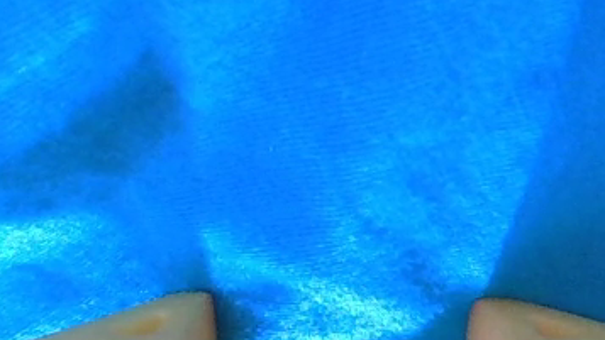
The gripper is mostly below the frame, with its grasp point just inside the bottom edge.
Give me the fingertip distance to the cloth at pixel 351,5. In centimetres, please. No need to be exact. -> 5
